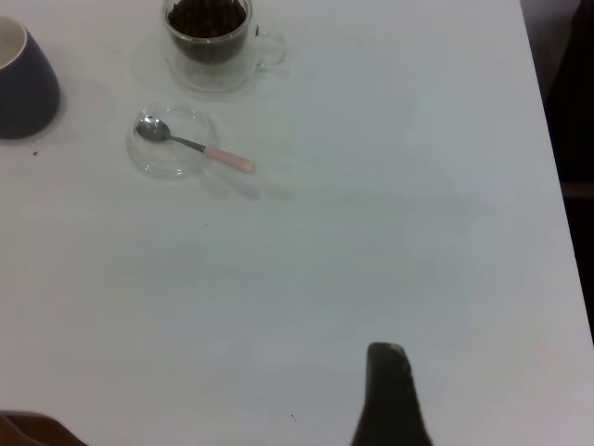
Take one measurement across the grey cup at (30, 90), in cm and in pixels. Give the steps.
Actual size ≈ 9.4 cm
Edge pixels: (30, 33), (30, 135)
Apparent size = 135 − 33 = 102 px
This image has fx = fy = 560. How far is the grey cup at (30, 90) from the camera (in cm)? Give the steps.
Depth = focal length × actual size ÷ apparent size = 560 × 9.4 ÷ 102 = 51.6 cm
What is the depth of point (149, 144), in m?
0.54
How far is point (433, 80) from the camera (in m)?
0.59
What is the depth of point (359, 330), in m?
0.47
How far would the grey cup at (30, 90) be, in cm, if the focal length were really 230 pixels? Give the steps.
Depth = focal length × actual size ÷ apparent size = 230 × 9.4 ÷ 102 = 21.2 cm
